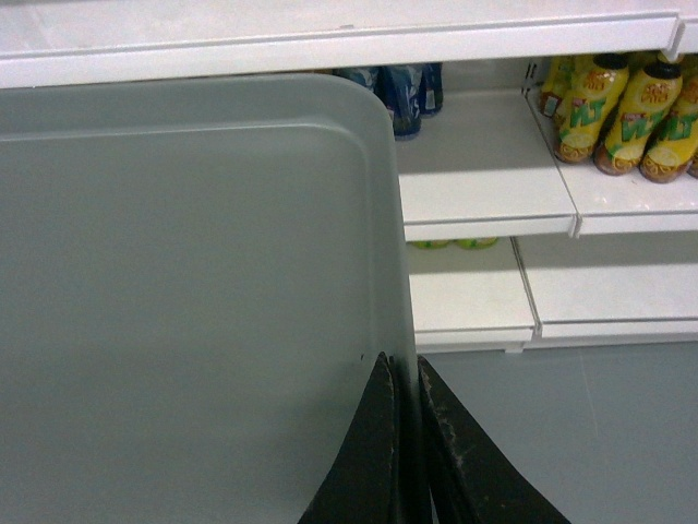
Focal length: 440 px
i need the depth for pixel <299, 44> 0.470m
Estimate depth: pixel <22, 392>. 0.112m
Does pixel <69, 415> appear closer to the camera than pixel <219, 217> in this picture? (yes/no) Yes
What distance is pixel <139, 342> from the camera at? 0.114m
From the camera, how far is pixel <143, 167>? 0.154m
